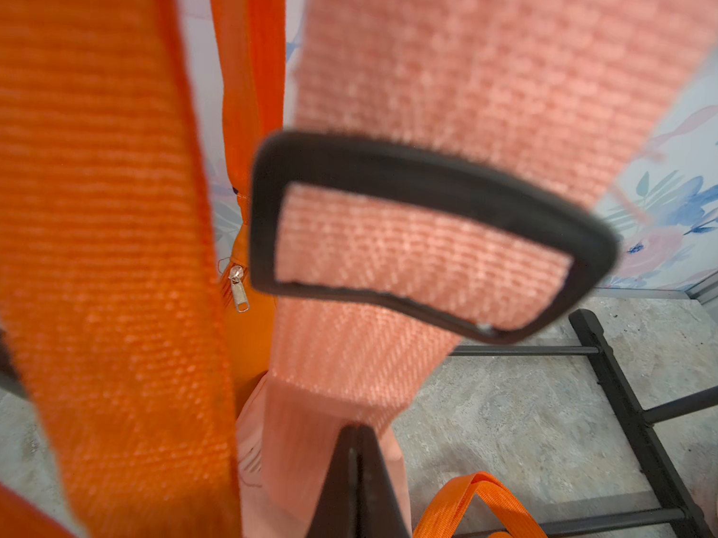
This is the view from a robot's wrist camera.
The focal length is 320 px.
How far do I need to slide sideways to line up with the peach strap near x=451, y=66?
1.3 centimeters to the right.
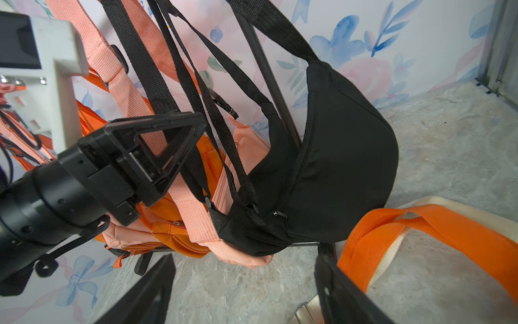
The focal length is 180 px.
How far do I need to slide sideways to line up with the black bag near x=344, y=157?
15.5 centimeters to the right.
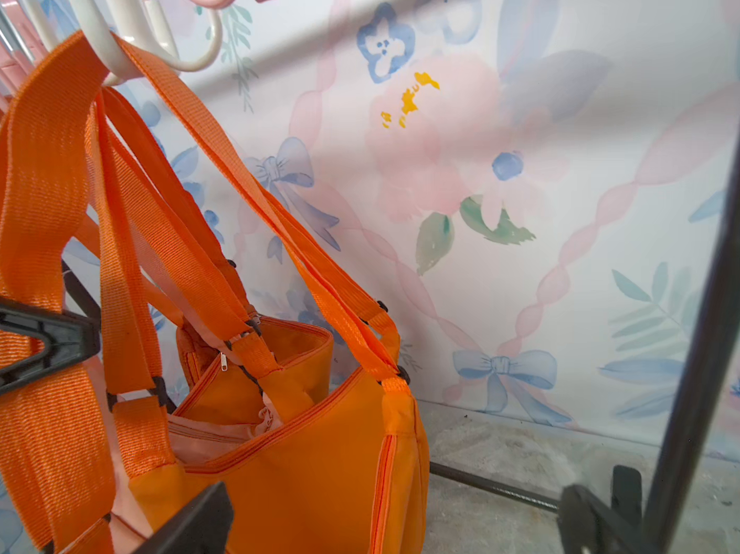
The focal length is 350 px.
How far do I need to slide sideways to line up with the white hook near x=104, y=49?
13.2 centimeters to the left.
